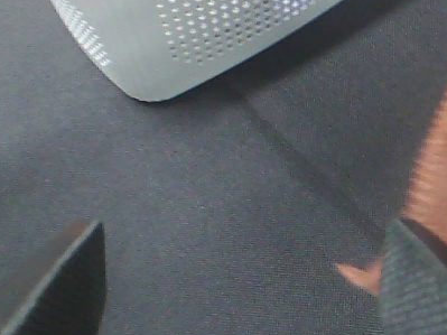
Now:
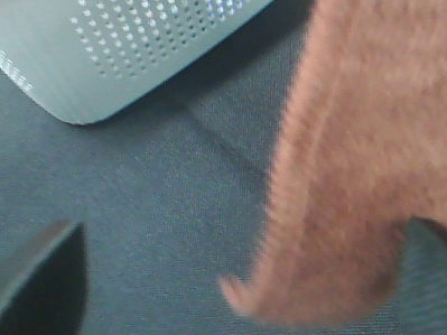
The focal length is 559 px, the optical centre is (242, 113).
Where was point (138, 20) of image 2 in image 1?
[213, 12]
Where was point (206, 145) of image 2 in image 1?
[259, 132]
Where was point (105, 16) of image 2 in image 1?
[187, 5]
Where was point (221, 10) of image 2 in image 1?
[286, 10]
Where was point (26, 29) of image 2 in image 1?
[118, 10]
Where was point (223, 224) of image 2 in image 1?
[269, 206]
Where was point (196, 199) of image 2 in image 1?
[246, 181]
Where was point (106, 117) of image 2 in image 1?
[171, 97]
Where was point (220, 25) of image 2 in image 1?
[283, 24]
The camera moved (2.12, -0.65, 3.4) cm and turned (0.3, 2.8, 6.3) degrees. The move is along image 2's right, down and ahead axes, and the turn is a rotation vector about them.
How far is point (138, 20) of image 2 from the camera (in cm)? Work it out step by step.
In image 1: (213, 12)
Lens distortion: small
Without the rotation = (213, 12) rotated by (-0.3, -2.8, -6.3) degrees = (175, 20)
Disparity in x = 175 - 138 = 37 px
Pixels from centre = 175 - 242 = -67 px
Depth = (focal length · move right - pixels from centre · move ahead) / disparity = (559 · 2.12 - (-67) · 3.4) / 37 = (1185.08 - (-227.8)) / 37 = 1412.88 / 37 = 38.2 cm
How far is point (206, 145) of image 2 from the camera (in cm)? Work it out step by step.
In image 1: (259, 132)
Lens distortion: small
Without the rotation = (259, 132) rotated by (-0.3, -2.8, -6.3) degrees = (234, 134)
Disparity in x = 234 - 206 = 28 px
Pixels from centre = 234 - 242 = -8 px
Depth = (focal length · move right - pixels from centre · move ahead) / disparity = (559 · 2.12 - (-8) · 3.4) / 28 = (1185.08 - (-27.2)) / 28 = 1212.28 / 28 = 43.3 cm
